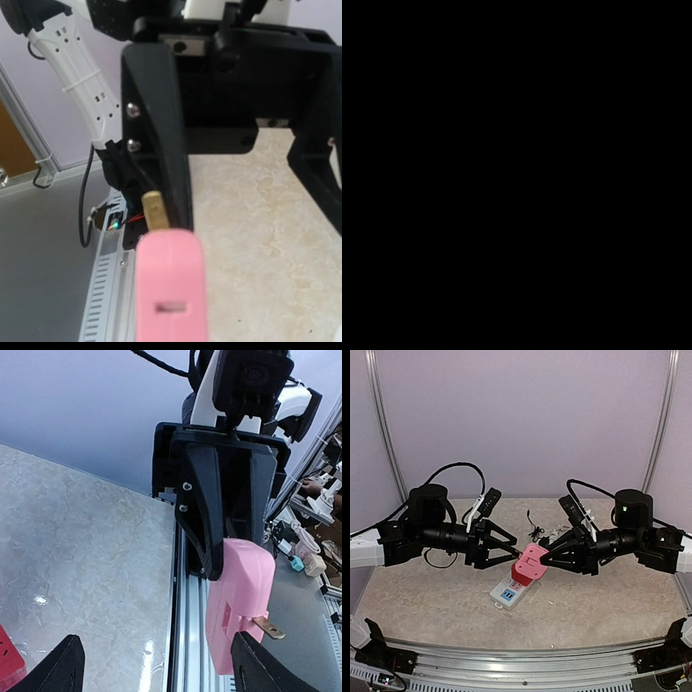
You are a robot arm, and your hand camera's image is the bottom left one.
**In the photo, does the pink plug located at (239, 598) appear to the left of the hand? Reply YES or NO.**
NO

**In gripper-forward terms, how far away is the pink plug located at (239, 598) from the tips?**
approximately 1.0 centimeters

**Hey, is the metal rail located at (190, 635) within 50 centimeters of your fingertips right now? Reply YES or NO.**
YES

